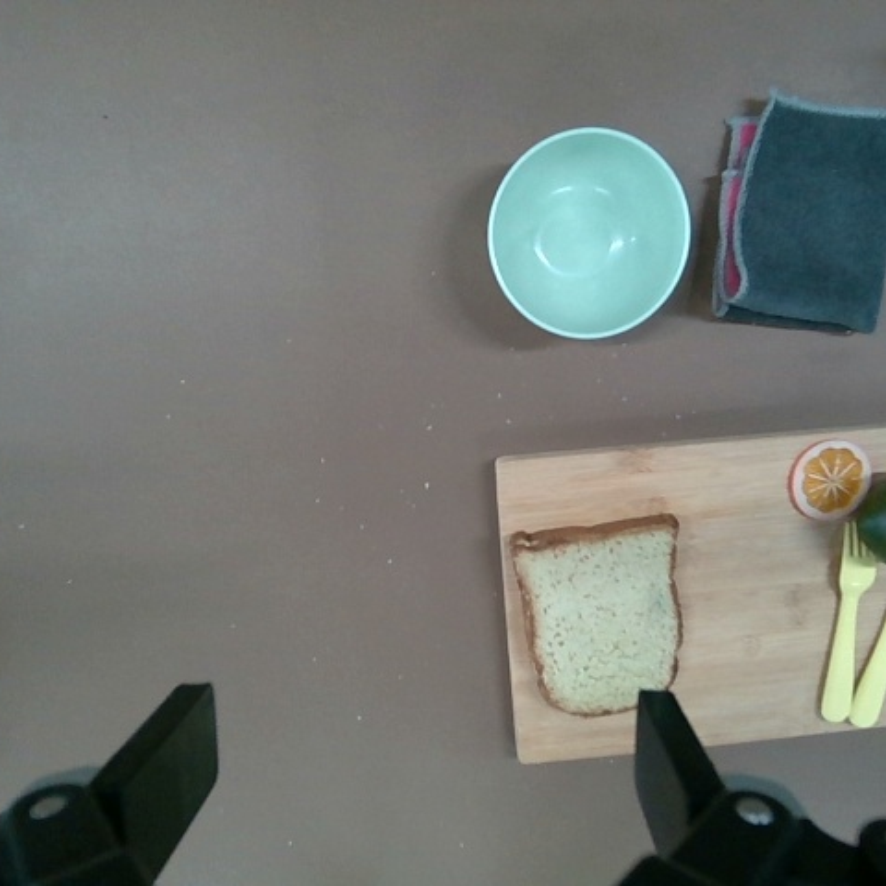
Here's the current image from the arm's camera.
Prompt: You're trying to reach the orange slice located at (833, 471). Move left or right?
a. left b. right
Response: b

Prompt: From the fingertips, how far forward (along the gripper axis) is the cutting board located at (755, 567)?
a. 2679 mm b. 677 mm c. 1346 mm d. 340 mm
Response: d

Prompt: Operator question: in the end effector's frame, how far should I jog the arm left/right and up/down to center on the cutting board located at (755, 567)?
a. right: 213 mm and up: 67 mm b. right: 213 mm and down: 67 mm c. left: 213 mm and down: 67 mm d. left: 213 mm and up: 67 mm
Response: b

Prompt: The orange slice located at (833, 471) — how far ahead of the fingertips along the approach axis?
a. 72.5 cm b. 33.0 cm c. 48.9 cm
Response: b

